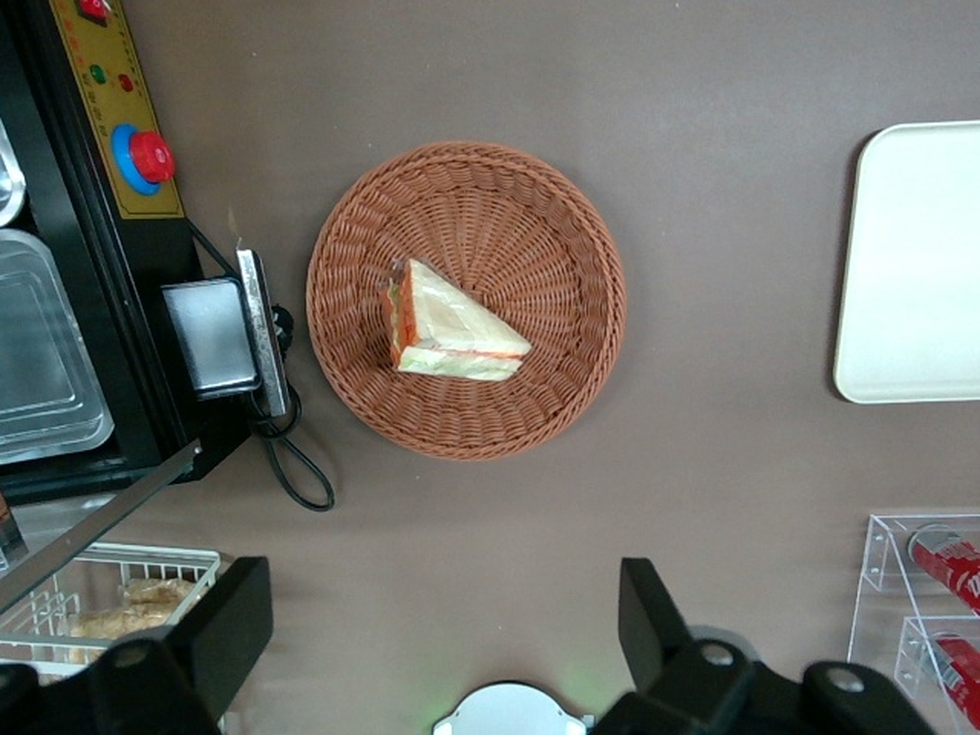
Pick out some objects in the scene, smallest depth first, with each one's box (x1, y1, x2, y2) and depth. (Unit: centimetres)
1. black machine: [0, 0, 248, 504]; 44.0 cm
2. wrapped sandwich: [384, 259, 531, 381]; 48.9 cm
3. clear plastic container: [0, 230, 113, 464]; 53.2 cm
4. brown wicker basket: [306, 142, 626, 459]; 55.8 cm
5. white tray: [835, 121, 980, 403]; 58.5 cm
6. red soda can: [908, 524, 980, 614]; 60.6 cm
7. clear plastic container: [848, 514, 980, 735]; 67.6 cm
8. packaged bread: [66, 579, 194, 665]; 68.1 cm
9. white plastic basket: [0, 542, 220, 681]; 68.5 cm

